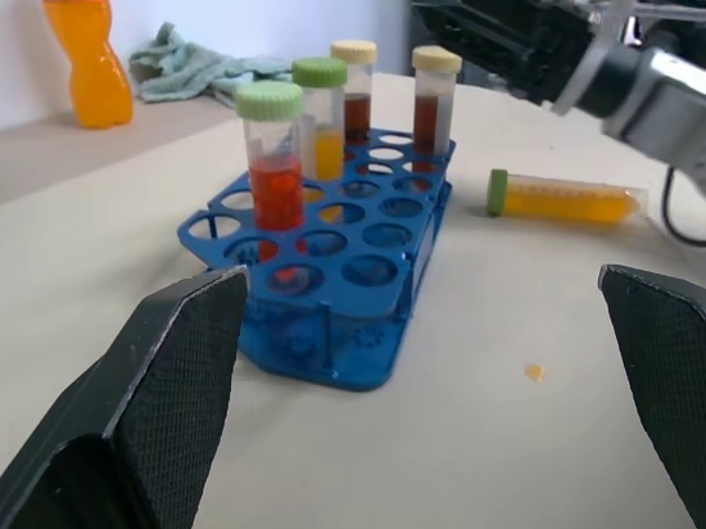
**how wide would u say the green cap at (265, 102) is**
That'd be about 3.1 centimeters.

